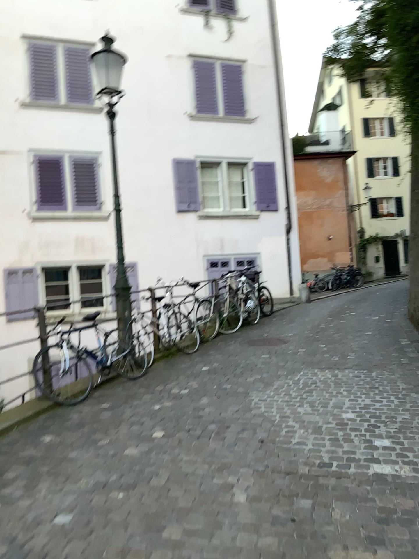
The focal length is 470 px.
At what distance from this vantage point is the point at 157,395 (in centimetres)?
459

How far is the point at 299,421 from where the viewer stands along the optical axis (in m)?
3.68

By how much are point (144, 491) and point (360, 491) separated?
122cm

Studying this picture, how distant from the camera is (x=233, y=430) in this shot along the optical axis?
11.7 feet

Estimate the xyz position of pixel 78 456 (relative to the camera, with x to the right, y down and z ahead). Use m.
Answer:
(-0.90, 1.27, 3.24)

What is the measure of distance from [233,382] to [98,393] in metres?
1.39

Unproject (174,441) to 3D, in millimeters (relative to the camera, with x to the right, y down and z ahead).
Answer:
(-250, 1231, 3428)

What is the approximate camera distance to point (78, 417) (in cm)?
407

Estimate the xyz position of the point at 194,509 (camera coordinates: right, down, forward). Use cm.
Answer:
(-8, 125, 249)

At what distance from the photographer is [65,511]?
253cm

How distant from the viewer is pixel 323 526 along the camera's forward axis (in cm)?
229

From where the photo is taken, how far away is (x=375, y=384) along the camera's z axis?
4.49 m

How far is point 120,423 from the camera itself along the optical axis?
3.86 m

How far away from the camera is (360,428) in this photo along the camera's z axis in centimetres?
348

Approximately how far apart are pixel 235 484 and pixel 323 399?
1664 mm
